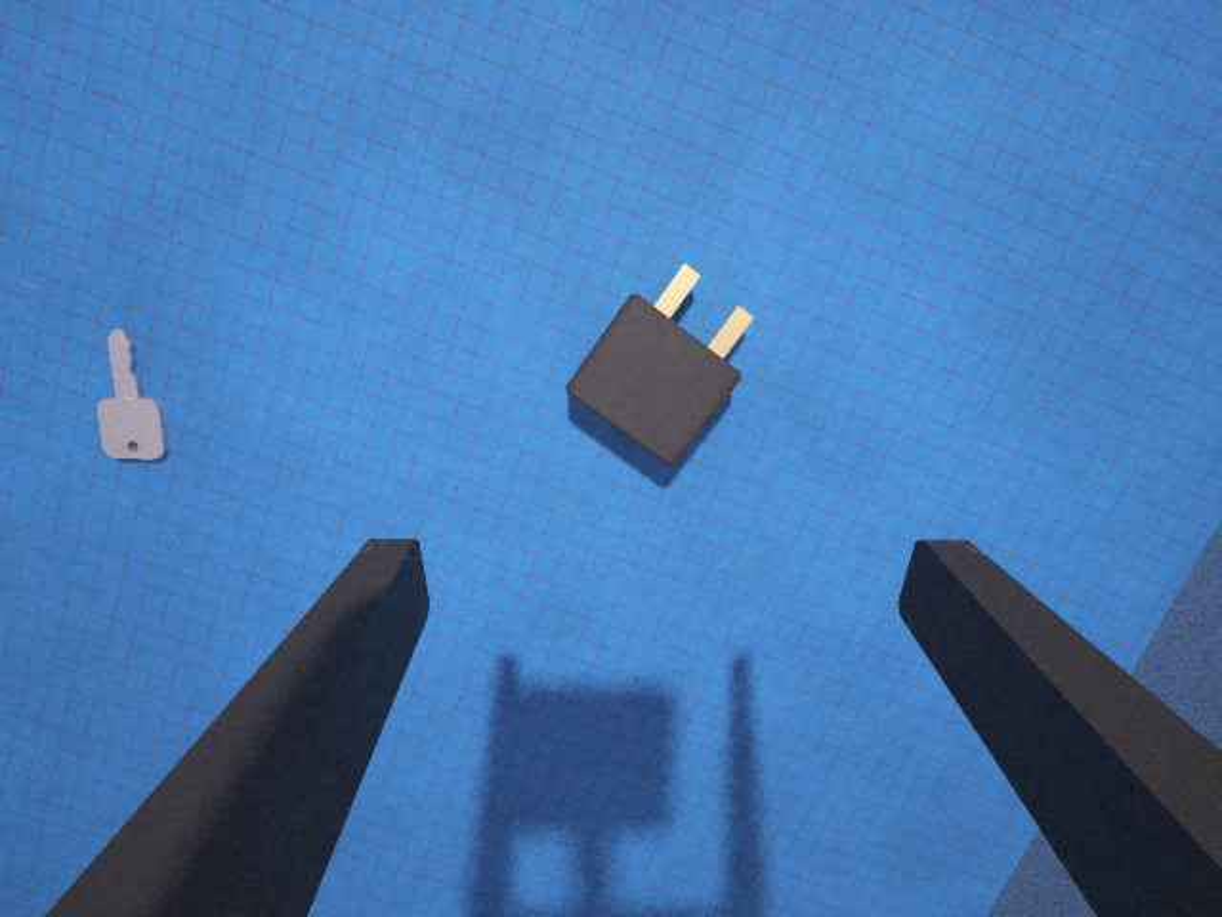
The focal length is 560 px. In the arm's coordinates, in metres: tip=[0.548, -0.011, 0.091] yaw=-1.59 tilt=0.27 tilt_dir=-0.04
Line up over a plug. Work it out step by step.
Plug: at (659, 373)
Where the gripper would land: (631, 447)
Offset right in the image ≈ 0.008 m
Offset up in the image ≈ 0.026 m
Image right, in the arm's axes = (cos(yaw), sin(yaw)) = (cos(-1.59), sin(-1.59)) = (-0.019, -1.000)
Image up, in the arm's axes = (-sin(yaw), cos(yaw)) = (1.000, -0.019)
Move = offset right × image right + offset up × image up = 0.008 × (-0.019, -1.000) + 0.026 × (1.000, -0.019) = (0.026, -0.008) m
New position = tip + move = (0.548, -0.011) + (0.026, -0.008) = (0.574, -0.019) m
Distance to move = √(0.026² + (-0.008)²) = 0.027 m
Lined up already (within 0.02 m)? 0.027 ≥ 0.02, so no
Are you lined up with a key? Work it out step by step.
Key: at (130, 409)
Where the gripper would land: (631, 447)
Offset right in the image ≈ -0.172 m
Offset up in the image ≈ 0.013 m
Image right, in the arm's axes = (cos(yaw), sin(yaw)) = (cos(-1.59), sin(-1.59)) = (-0.019, -1.000)
Image up, in the arm's axes = (-sin(yaw), cos(yaw)) = (1.000, -0.019)
Move = offset right × image right + offset up × image up = -0.172 × (-0.019, -1.000) + 0.013 × (1.000, -0.019) = (0.016, 0.172) m
New position = tip + move = (0.548, -0.011) + (0.016, 0.172) = (0.564, 0.161) m
Distance to move = √(0.016² + 0.172²) = 0.173 m
Lined up (within 0.02 m)? 0.173 ≥ 0.02, so no
